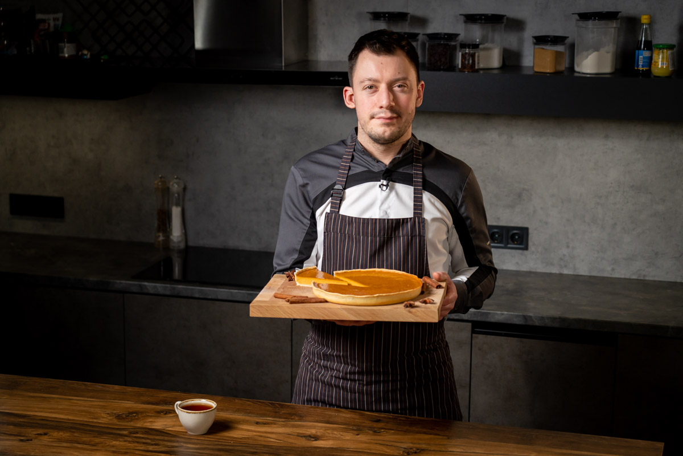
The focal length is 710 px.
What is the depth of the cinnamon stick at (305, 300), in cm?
151.3
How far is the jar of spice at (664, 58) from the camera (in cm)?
259.0
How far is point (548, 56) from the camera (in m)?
2.699
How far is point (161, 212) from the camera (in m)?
3.406
